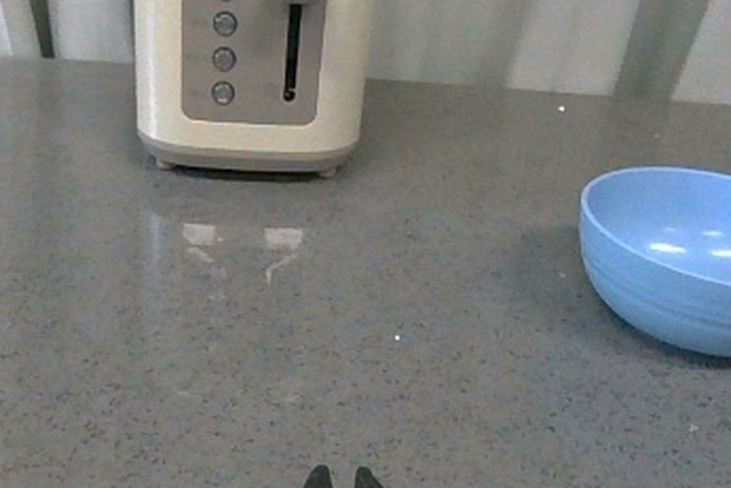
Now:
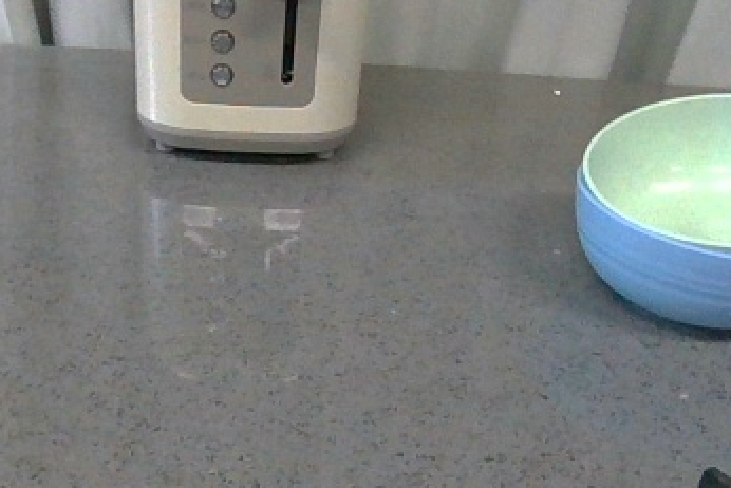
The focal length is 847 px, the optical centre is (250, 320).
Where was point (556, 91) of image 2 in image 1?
[561, 108]
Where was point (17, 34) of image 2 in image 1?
[17, 47]
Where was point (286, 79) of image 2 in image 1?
[288, 97]
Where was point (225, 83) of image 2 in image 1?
[226, 101]
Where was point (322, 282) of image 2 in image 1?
[324, 305]
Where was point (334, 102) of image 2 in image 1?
[337, 120]
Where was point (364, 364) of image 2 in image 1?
[367, 393]
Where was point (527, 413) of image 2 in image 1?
[533, 445]
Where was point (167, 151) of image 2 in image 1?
[168, 168]
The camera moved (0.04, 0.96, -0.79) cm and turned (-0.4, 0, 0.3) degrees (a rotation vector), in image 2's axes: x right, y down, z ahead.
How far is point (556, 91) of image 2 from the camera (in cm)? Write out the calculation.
Same point in image 1: (561, 108)
Lens distortion: small
Corrected for the turn = (561, 108) rotated by (0.4, 0, -0.3) degrees = (560, 100)
Disparity in y = 100 - 91 = 9 px, too small to triangulate
Depth by eye ≈ 75.0 cm
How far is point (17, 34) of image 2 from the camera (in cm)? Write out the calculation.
Same point in image 1: (17, 47)
Lens distortion: small
Corrected for the turn = (17, 47) rotated by (0.4, 0, -0.3) degrees = (15, 42)
Disparity in y = 42 - 34 = 8 px, too small to triangulate
Depth by eye ≈ 77.9 cm
